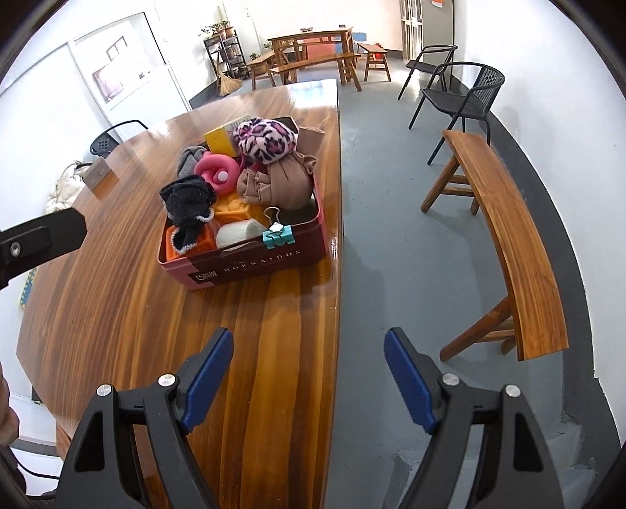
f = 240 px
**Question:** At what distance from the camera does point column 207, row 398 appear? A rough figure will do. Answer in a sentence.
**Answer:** The range from the camera to point column 207, row 398 is 8 centimetres.

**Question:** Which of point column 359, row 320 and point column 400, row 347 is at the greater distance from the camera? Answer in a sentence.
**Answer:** Comparing point column 359, row 320 with point column 400, row 347, the object at greater depth is point column 359, row 320.

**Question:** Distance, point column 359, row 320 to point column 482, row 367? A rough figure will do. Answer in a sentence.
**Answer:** Between point column 359, row 320 and point column 482, row 367, the distance is 60 centimetres.

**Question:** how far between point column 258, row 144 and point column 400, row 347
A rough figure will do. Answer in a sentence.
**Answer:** A string stretched from point column 258, row 144 to point column 400, row 347 would measure 21 centimetres.

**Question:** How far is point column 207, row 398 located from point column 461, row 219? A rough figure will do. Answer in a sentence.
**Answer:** Measured in 3D, the distance from point column 207, row 398 to point column 461, row 219 is 138 centimetres.

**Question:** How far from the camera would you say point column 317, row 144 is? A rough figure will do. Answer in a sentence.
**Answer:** Point column 317, row 144 has a depth from the camera of 23 centimetres.

